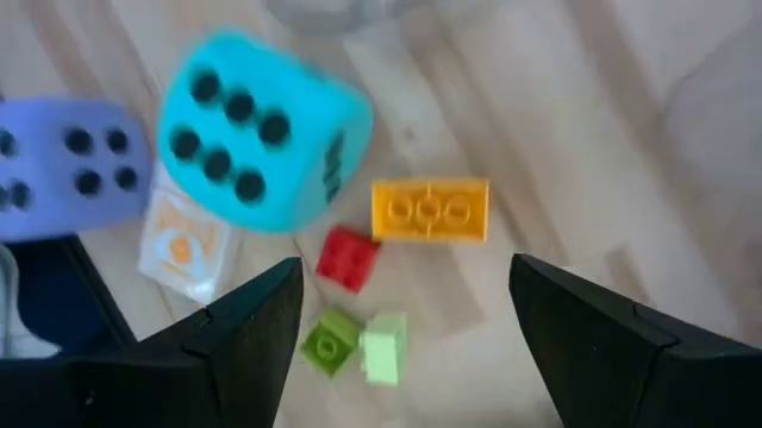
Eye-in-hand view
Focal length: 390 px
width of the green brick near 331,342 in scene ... 0.03m
